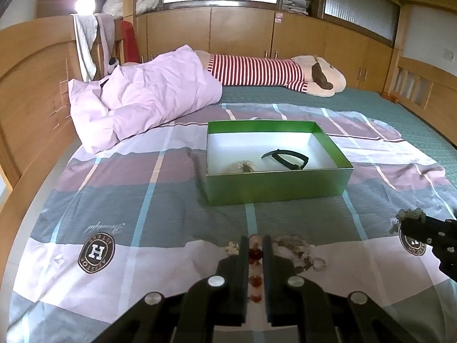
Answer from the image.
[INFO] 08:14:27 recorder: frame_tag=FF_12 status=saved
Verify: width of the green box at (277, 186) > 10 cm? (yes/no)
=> Yes
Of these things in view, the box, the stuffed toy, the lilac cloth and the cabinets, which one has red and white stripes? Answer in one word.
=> Toy
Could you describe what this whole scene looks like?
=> A robot gripper reaches over a bed covered in a striped and checked sheet, where an open green box with a white inside holds a dark looped item and something pale. Beaded items lie near the gripper, and a bundled lilac cloth and a stuffed toy in red and white stripes rest farther back. Wooden bed panels and cabinets surround the bed.
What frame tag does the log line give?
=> FF_12
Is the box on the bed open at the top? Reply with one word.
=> Yes
